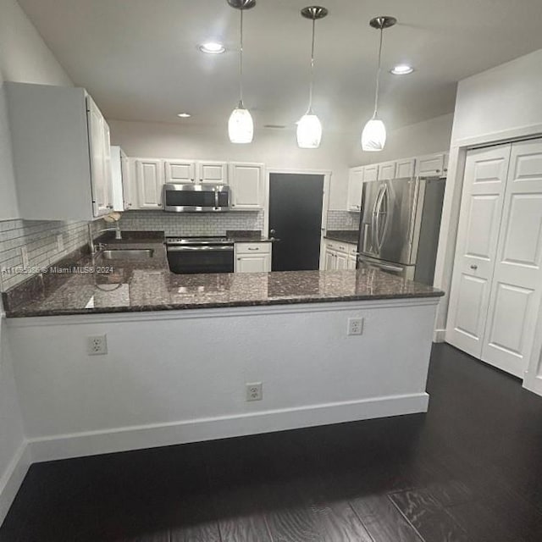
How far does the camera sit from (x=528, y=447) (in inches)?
83.4

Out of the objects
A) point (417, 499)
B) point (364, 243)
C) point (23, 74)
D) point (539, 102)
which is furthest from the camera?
point (364, 243)

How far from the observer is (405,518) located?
5.26 feet

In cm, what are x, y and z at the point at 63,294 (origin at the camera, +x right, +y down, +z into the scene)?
(-116, 13, 202)

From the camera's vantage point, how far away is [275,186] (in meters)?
5.67

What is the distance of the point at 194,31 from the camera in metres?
2.28

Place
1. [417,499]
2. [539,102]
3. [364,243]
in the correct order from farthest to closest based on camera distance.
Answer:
[364,243] > [539,102] > [417,499]

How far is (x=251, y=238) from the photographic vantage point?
5582mm

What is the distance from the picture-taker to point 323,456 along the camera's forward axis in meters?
2.00

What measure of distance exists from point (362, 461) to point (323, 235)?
14.2 feet

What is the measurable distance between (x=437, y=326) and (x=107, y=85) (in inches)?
157

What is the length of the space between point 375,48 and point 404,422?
252 centimetres

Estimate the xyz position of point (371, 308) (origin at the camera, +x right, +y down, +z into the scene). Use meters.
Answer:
(0.61, 0.23, 2.21)

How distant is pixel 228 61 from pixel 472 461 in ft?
10.2

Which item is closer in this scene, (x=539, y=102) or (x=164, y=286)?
(x=164, y=286)

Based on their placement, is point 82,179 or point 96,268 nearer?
point 82,179

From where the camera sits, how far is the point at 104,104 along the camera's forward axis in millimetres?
4113

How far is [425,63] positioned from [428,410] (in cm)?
253

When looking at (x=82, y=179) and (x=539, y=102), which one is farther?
(x=539, y=102)

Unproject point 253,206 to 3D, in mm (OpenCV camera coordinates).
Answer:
(-255, -951, 5297)

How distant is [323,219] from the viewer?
19.4ft

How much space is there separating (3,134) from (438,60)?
2849mm

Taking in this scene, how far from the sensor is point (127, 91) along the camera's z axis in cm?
355
